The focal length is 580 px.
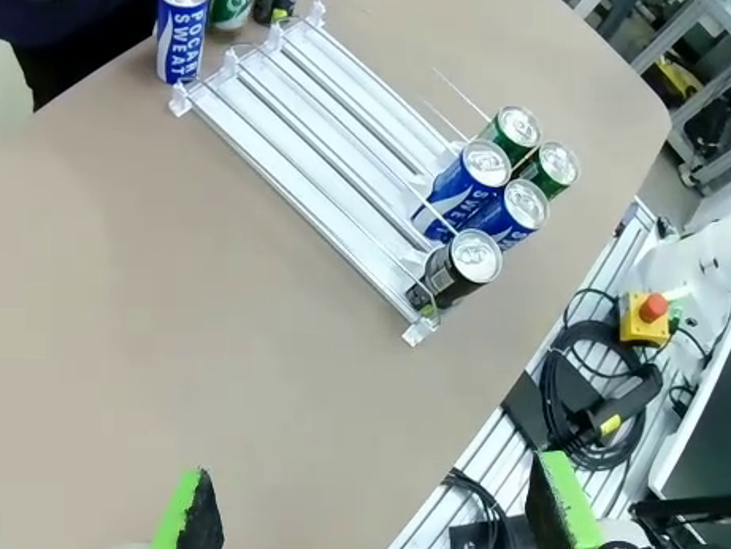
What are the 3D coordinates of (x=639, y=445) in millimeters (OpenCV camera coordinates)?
(450, 269, 834)

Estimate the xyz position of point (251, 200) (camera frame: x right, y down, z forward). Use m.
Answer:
(-0.120, -0.079, 0.596)

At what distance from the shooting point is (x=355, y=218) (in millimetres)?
623

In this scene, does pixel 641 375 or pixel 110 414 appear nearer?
pixel 110 414

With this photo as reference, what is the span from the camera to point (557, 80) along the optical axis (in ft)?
2.741

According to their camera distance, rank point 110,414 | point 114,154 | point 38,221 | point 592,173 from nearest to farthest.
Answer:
point 110,414
point 38,221
point 114,154
point 592,173

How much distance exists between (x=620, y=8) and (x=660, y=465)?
1.861 meters

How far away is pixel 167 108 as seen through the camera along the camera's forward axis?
602 mm

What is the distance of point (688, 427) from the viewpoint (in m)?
0.815

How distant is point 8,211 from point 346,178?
1.204 feet

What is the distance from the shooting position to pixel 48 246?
509 mm

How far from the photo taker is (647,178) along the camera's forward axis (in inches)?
85.83

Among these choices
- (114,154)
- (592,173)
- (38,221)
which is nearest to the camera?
(38,221)

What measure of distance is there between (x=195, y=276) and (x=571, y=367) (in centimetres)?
56.6

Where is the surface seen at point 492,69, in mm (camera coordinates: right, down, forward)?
(187, -300, 792)

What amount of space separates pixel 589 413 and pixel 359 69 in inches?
22.42

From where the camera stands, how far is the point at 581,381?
2.689 feet

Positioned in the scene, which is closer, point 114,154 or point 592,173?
point 114,154

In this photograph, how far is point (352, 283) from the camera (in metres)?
0.602

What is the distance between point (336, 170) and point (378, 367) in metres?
0.222

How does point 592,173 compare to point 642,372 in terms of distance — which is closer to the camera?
point 592,173

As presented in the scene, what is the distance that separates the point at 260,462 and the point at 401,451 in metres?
0.143

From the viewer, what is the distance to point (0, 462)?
0.429 meters
